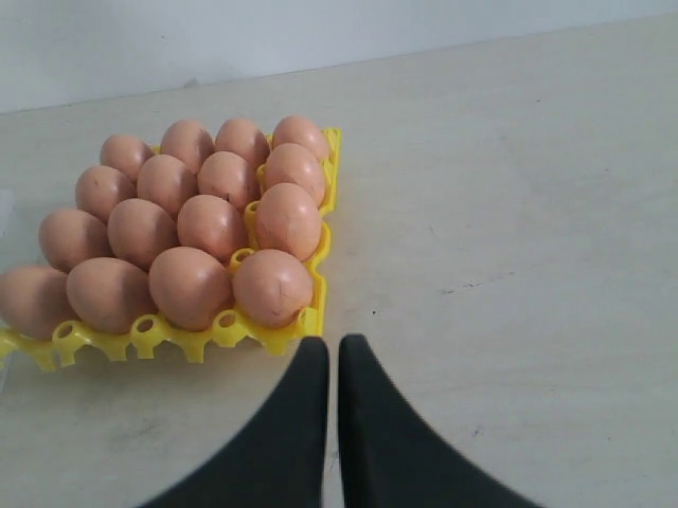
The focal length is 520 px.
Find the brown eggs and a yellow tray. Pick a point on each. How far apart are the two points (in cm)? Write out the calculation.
Brown eggs: at (273, 287), depth ≈ 28.2 cm
Yellow tray: at (281, 337), depth ≈ 29.1 cm
Gap across the image ≈ 2.9 cm
Depth gap = 29.1 - 28.2 = 0.9 cm
Straight-line distance = √(gap across the image² + depth gap²) = √(2.9² + 0.9²) = 3.0 cm
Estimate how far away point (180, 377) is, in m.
0.32
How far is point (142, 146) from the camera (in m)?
0.40
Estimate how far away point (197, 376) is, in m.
0.32
